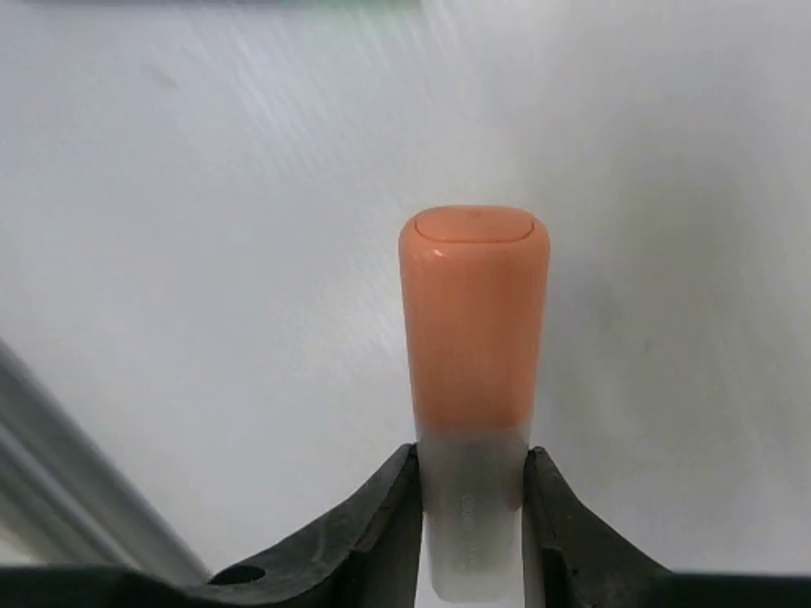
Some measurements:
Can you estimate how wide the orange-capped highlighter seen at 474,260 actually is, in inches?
I'd estimate 0.9 in.
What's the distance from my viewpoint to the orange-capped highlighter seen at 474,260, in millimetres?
I'd estimate 99 mm.
